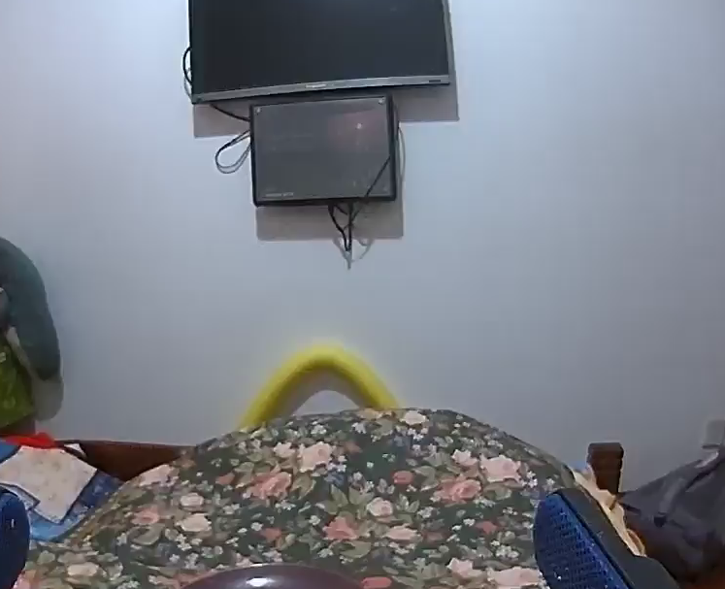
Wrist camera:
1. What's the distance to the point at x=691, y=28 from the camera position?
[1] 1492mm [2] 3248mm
1
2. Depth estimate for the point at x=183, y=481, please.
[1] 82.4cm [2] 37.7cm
1
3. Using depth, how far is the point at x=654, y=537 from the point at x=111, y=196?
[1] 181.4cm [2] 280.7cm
1
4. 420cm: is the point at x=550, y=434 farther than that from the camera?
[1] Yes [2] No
2
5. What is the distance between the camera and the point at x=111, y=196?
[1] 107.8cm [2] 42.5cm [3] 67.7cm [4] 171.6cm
4
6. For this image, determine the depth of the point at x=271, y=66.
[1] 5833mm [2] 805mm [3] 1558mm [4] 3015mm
3
